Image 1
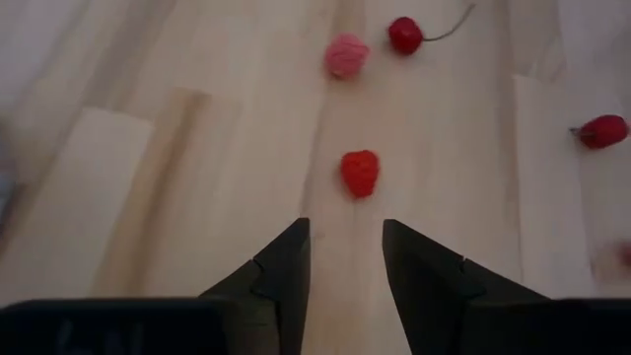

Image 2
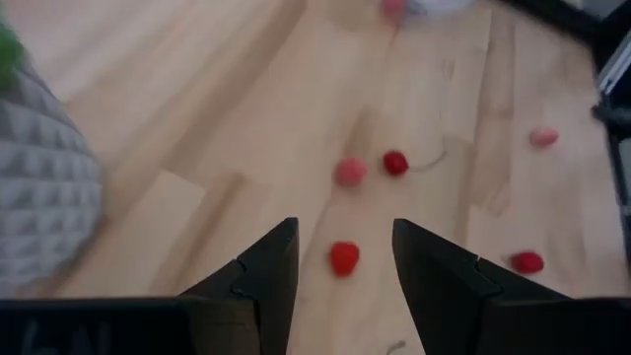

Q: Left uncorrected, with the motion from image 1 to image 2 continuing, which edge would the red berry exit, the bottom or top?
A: bottom
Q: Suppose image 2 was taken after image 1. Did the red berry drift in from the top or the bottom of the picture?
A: the top
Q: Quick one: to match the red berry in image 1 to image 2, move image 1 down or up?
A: down
